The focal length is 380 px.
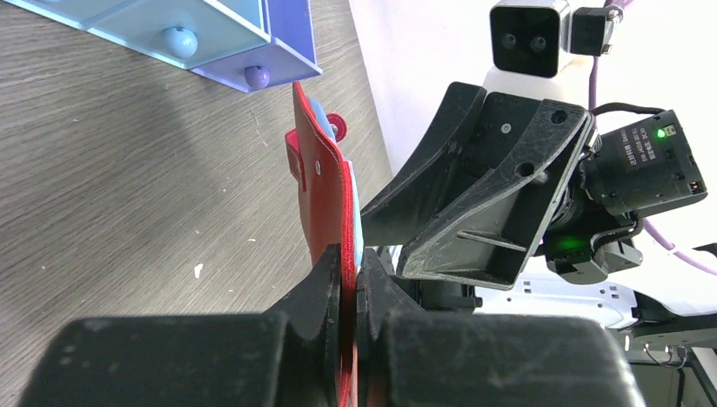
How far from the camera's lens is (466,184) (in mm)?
227

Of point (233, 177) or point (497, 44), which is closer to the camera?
point (497, 44)

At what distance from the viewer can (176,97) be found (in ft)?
0.869

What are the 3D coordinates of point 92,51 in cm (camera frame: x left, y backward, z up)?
(15.2, -21.2, 8.7)

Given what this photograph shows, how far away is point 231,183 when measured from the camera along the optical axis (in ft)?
1.013

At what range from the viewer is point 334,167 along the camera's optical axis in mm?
141

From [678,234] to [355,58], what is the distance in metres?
0.691

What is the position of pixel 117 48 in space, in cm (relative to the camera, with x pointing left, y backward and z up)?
(14.7, -22.6, 9.4)

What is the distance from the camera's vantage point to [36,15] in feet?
0.615

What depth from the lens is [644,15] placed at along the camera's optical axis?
1.859ft

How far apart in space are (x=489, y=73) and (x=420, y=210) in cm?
10.1

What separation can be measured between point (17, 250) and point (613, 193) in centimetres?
33.2

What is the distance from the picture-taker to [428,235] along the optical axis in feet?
0.547

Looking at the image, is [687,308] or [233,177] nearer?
[233,177]

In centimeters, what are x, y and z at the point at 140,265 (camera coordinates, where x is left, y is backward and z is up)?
(13.2, -22.4, -3.7)

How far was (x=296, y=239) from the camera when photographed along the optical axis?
1.289ft

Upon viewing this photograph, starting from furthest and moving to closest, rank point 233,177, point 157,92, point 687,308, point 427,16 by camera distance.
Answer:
point 427,16 → point 687,308 → point 233,177 → point 157,92

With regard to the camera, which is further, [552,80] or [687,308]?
[687,308]

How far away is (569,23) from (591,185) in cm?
10.9

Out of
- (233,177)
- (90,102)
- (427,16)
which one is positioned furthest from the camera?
(427,16)

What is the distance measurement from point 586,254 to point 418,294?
255mm

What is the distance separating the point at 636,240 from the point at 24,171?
43.3 cm

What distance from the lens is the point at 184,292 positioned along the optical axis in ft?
0.826
